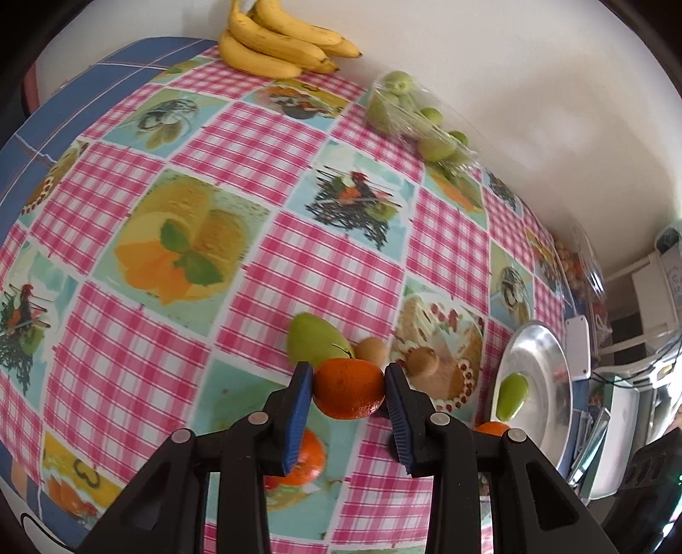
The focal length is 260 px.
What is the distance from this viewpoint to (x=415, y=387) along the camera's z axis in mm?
207

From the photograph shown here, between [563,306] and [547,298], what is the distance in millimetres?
85

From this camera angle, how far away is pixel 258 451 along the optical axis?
65 millimetres

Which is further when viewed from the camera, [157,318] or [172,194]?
[172,194]

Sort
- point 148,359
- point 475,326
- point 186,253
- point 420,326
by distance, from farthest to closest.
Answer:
point 475,326 → point 420,326 → point 186,253 → point 148,359

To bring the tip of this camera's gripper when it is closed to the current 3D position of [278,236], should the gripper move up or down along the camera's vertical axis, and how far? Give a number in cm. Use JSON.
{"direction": "up", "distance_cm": 8.5}

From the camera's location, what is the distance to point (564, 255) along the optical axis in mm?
425

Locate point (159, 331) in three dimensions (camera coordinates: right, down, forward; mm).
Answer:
(-126, 22, 144)

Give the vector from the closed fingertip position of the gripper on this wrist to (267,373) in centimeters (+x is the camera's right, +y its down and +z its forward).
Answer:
(-5.3, 1.5, 3.6)

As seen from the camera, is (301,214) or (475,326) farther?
(475,326)

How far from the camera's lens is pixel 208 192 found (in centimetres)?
18.5

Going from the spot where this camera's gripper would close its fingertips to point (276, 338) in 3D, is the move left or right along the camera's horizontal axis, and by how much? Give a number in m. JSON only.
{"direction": "left", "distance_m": 0.048}

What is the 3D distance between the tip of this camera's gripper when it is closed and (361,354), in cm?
5.0

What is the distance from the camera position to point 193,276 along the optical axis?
0.164m

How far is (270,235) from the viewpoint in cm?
19.7

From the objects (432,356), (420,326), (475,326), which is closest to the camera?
(432,356)

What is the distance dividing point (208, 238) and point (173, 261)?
3.3cm

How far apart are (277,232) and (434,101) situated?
346 mm

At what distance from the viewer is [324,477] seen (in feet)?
0.514

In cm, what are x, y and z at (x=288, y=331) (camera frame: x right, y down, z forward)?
(-3.5, 2.0, 16.1)

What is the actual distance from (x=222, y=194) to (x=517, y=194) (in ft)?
1.744

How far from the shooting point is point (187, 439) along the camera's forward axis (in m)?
0.063

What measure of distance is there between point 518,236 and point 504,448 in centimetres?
41.7

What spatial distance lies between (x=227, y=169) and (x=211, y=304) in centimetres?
12.6

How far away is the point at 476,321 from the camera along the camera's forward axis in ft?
0.850

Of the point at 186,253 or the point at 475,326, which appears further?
the point at 475,326

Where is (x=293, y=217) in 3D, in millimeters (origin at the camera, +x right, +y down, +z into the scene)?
(-44, -69, 209)
